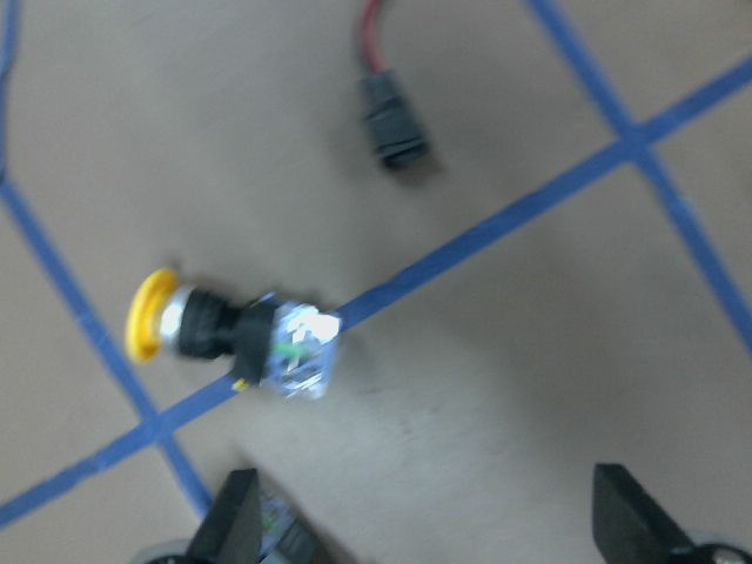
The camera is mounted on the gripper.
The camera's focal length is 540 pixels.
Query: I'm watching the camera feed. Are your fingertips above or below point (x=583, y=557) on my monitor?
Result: above
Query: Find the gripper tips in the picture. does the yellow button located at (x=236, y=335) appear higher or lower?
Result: higher
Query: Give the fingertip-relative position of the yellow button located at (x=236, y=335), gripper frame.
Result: 67 millimetres to the left / 32 millimetres up / 50 millimetres forward
